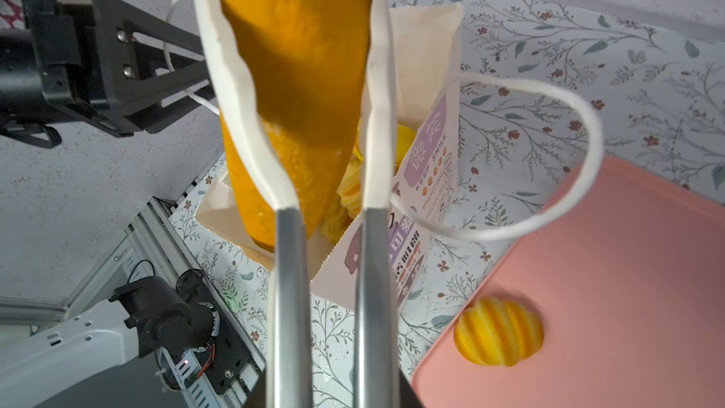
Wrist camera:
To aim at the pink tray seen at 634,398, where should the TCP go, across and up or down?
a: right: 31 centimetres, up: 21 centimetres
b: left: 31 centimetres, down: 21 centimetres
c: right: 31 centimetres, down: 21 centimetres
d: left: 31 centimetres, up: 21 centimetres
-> c
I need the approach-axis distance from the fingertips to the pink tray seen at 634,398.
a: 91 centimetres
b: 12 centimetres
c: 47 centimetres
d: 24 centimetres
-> b
